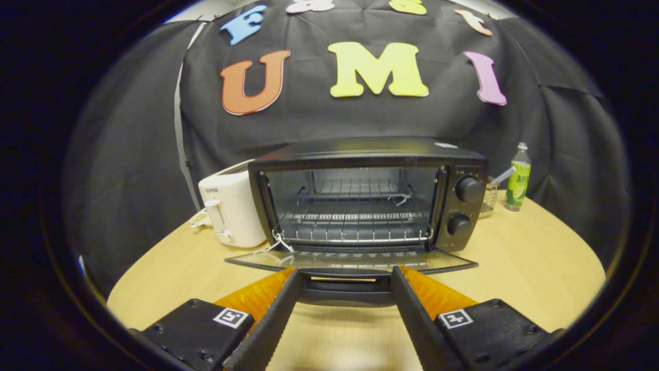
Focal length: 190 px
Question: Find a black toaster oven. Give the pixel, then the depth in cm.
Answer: (367, 196), 43 cm

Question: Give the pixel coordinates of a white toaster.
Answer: (231, 211)

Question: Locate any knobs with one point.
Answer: (468, 189)

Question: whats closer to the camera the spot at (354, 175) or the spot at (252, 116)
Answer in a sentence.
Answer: The closer one is the spot at (354, 175).

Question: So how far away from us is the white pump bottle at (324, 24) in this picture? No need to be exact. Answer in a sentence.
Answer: This photo doesn't show any white pump bottle.

